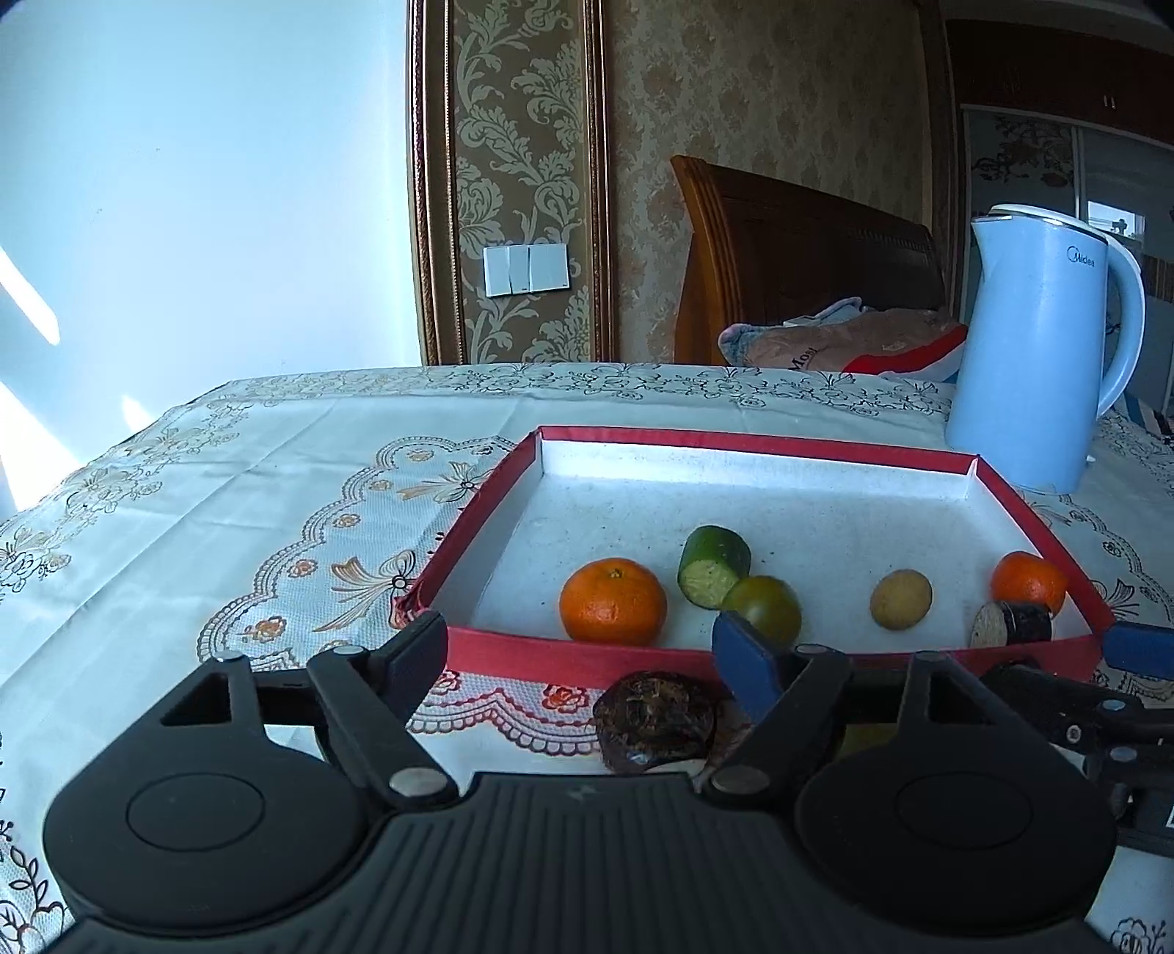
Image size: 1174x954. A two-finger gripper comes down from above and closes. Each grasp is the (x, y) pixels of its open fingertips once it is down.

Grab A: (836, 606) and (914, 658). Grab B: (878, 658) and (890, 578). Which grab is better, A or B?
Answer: B

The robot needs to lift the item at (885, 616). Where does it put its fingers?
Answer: [[863, 587], [929, 648]]

